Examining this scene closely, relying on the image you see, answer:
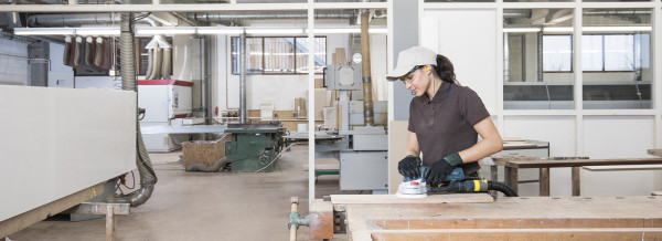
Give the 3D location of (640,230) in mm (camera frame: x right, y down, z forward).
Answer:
(931, 330, 1443)

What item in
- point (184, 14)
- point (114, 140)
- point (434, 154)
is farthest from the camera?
point (184, 14)

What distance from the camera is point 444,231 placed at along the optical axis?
142 centimetres

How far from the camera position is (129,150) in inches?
164

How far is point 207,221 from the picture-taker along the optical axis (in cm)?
450

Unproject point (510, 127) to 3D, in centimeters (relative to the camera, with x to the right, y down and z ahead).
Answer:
(153, 6, 410)

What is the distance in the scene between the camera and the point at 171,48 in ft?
34.8

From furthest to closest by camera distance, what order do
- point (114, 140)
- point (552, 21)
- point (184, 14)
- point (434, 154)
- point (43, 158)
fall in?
point (184, 14), point (552, 21), point (114, 140), point (43, 158), point (434, 154)

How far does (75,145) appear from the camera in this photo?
119 inches

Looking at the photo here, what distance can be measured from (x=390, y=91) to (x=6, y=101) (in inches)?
108

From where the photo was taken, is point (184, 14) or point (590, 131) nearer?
point (590, 131)

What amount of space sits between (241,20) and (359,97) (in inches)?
225

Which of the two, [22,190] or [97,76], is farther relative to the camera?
[97,76]

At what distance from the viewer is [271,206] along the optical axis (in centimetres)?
516

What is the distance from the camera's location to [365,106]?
15.6 ft

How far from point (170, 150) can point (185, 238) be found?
24.2ft

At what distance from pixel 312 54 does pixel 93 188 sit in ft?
6.41

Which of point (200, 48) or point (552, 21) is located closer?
point (552, 21)

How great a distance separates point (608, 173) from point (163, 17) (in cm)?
801

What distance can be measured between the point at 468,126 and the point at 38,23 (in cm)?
1059

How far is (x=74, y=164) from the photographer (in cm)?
299

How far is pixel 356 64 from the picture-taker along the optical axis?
15.9 ft

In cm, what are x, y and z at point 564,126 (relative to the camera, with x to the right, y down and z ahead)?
(199, 5, 410)
